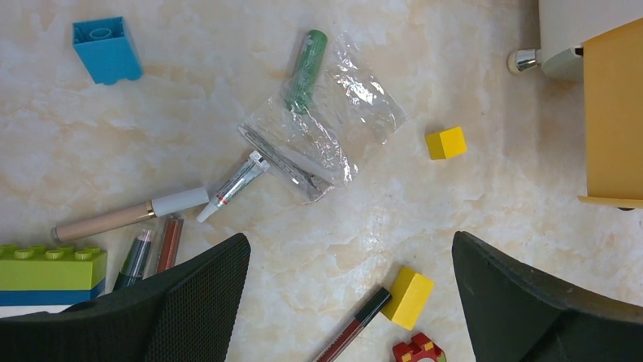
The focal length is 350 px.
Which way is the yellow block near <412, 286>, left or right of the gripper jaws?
Right
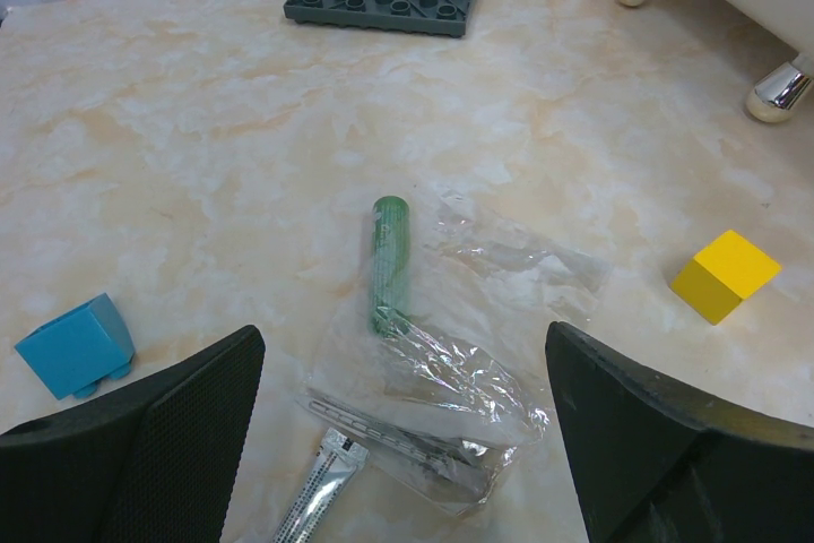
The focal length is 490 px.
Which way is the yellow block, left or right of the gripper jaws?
Right
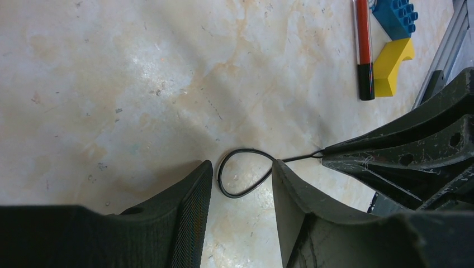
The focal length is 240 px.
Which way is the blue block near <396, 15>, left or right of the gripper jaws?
Right
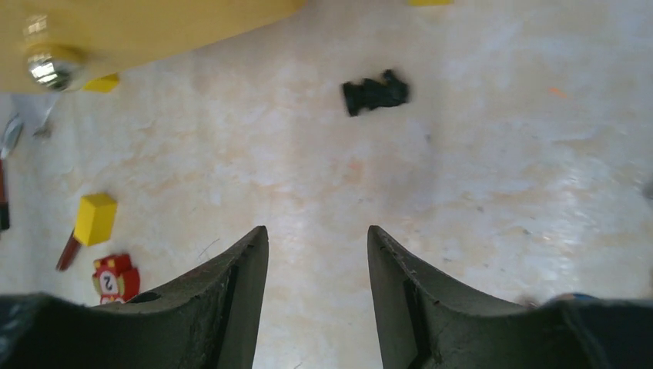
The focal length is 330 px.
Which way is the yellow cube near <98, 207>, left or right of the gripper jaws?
Left
